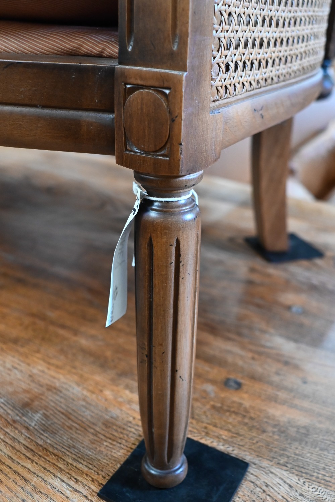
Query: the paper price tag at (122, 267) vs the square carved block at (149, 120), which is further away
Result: the paper price tag
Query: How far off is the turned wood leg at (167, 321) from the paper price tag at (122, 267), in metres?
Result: 0.059 m
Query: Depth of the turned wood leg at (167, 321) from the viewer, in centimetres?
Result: 55.2 cm
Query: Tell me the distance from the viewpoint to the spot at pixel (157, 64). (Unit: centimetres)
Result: 48.4 cm
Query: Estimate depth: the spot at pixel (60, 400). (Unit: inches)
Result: 29.0 in
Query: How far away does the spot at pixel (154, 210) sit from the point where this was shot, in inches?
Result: 20.8 in
